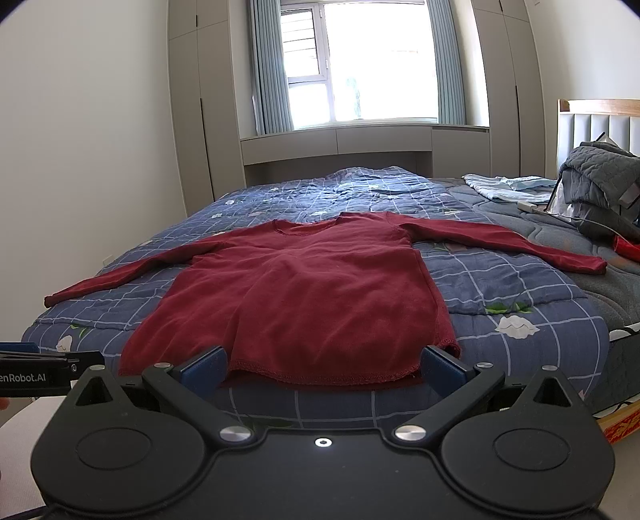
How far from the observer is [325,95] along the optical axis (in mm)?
2346

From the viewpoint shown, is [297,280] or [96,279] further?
[96,279]

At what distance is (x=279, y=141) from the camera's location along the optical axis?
1.980 m

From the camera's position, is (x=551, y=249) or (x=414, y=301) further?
(x=551, y=249)

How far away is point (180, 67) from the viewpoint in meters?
1.718

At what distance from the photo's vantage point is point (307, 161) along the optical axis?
2.157 meters

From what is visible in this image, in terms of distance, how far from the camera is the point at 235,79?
1820 mm

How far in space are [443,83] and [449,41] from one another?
44.2 cm

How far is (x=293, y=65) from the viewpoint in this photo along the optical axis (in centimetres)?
225.5

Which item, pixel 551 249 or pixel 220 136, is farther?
pixel 220 136

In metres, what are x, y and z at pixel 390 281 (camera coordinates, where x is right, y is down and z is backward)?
(0.082, 0.007, -0.366)

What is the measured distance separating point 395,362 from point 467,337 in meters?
0.081

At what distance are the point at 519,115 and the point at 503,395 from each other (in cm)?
250.1

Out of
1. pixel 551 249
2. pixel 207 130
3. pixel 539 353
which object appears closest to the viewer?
pixel 539 353

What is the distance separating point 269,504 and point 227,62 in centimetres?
242.8

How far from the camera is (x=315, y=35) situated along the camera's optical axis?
2.115 metres

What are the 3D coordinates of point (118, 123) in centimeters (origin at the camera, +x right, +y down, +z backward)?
(-126.0, -93.0, -132.8)

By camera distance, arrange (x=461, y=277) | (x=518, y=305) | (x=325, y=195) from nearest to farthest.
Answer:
(x=518, y=305) → (x=461, y=277) → (x=325, y=195)

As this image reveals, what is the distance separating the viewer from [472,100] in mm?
1951

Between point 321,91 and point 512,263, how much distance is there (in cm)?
256.0

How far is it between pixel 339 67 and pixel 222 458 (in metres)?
2.907

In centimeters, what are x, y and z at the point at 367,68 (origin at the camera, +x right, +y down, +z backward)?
(38.8, -185.2, -220.1)

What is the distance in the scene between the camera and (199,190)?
214.2 centimetres
